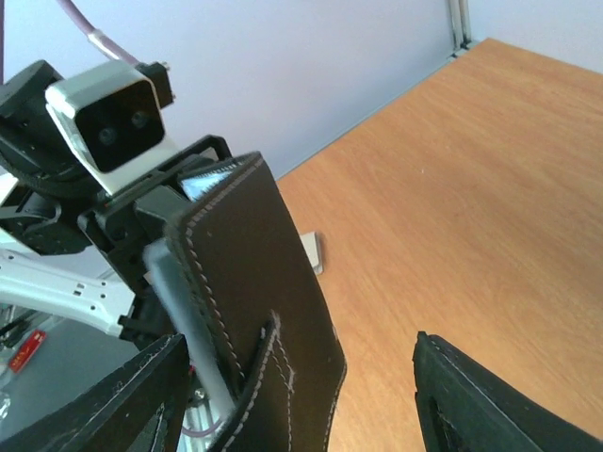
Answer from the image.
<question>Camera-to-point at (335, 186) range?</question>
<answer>Roughly 27.0in.</answer>
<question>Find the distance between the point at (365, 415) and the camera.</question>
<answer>About 17.3in.</answer>
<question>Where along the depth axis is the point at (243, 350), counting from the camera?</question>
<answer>4.3in.</answer>
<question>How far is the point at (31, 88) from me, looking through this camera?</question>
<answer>About 8.8in.</answer>
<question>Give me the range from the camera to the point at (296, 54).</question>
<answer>Estimated at 27.4in.</answer>
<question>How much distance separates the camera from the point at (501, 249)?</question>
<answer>About 19.0in.</answer>
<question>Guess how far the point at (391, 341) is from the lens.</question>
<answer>Approximately 18.8in.</answer>
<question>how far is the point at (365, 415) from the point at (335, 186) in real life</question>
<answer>15.2in or so.</answer>
